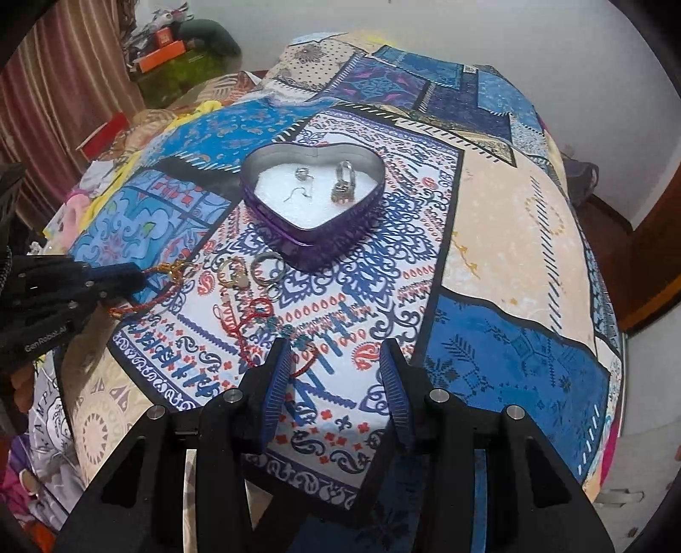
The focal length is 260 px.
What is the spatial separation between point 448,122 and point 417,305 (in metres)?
0.291

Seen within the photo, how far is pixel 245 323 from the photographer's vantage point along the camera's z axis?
140 millimetres

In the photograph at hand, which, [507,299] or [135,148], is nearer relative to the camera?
[507,299]

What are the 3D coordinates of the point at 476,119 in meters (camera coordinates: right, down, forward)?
(0.314, -0.352, 0.429)

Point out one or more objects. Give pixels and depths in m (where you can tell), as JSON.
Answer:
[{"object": "purple heart-shaped tin", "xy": [313, 199], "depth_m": 0.164}, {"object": "gold ring", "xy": [232, 274]}, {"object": "earring", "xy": [302, 174], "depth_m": 0.173}]

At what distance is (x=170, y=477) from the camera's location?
4.7 centimetres

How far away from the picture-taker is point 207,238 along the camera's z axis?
189 millimetres

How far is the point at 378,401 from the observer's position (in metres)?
0.107

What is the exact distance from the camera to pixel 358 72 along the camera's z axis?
1.553 feet

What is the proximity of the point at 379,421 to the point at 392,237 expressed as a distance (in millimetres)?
118

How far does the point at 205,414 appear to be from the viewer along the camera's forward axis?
0.066 metres

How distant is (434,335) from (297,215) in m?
0.104

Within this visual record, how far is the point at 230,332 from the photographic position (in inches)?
5.38

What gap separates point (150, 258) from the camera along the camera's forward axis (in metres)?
0.176

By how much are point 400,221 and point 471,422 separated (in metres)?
0.150

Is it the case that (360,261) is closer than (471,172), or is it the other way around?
(360,261)

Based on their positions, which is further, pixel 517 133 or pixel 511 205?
pixel 517 133

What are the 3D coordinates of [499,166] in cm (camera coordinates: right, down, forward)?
(19.6, -13.4, 24.0)
